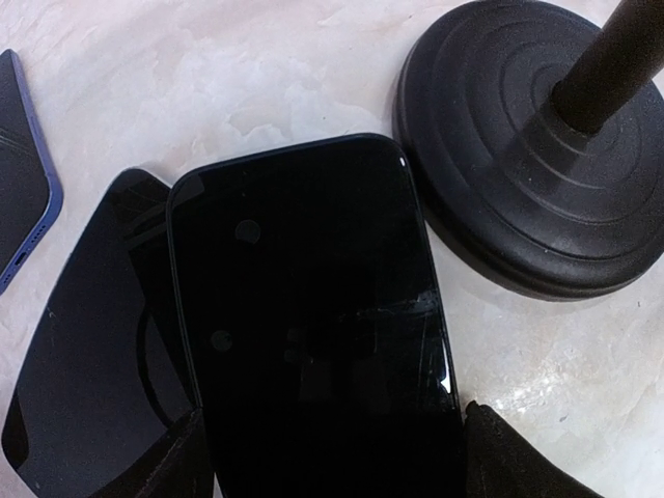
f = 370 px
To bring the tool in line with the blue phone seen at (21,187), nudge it left.
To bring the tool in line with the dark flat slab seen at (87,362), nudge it left.
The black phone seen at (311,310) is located 4 centimeters from the end effector's fingertips.
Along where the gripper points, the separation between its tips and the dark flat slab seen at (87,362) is 1 centimeter.
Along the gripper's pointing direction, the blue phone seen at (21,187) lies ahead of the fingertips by 6 centimeters.
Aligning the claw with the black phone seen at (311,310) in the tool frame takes 1 centimeter to the left and 3 centimeters up.
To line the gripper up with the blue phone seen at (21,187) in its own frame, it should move 14 centimeters left and 6 centimeters up.
